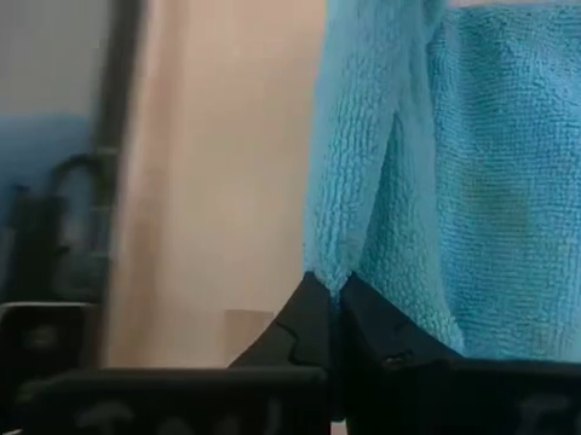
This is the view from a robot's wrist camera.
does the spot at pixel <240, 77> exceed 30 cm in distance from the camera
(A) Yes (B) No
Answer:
B
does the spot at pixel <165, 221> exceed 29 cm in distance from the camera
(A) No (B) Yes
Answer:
A
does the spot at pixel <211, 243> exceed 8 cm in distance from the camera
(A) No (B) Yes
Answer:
B
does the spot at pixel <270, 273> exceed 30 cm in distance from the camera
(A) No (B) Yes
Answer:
A
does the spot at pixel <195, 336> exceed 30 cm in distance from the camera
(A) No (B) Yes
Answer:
A
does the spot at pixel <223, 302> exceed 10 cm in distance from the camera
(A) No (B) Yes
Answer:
B
